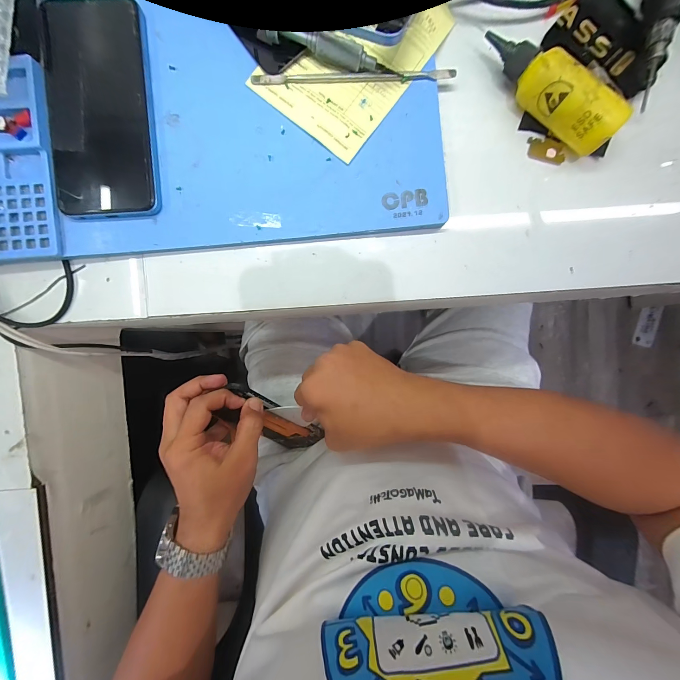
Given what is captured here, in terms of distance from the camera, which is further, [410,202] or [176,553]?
[176,553]

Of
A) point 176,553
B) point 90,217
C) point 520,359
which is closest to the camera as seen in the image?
point 90,217

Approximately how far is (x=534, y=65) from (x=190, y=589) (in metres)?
0.515

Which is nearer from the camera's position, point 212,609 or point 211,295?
point 211,295

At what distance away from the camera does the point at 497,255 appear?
0.810 feet

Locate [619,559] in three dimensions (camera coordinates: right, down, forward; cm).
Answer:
(30.9, 24.3, 32.0)

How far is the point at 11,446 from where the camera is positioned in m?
0.248

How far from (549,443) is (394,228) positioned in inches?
8.41

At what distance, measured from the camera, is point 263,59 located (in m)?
0.235

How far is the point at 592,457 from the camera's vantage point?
224 mm

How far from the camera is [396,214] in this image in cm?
23.6

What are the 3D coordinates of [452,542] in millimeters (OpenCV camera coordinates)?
(89, 160, 228)

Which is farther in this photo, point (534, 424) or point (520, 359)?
point (520, 359)

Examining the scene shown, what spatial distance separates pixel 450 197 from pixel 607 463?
0.806 ft

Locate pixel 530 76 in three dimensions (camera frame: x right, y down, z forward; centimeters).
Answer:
(14.7, -20.3, 22.3)

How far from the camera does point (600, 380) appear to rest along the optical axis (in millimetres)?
1036

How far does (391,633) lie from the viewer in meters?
0.191

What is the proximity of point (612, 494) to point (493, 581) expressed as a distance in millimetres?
114

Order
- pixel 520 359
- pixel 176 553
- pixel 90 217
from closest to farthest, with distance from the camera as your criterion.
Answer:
pixel 90 217
pixel 176 553
pixel 520 359

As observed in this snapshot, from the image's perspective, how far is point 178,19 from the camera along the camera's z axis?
23.5 cm

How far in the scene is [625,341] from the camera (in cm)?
107.6

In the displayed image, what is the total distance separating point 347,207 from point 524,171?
0.523ft

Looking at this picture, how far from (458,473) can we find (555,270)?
21.1 centimetres
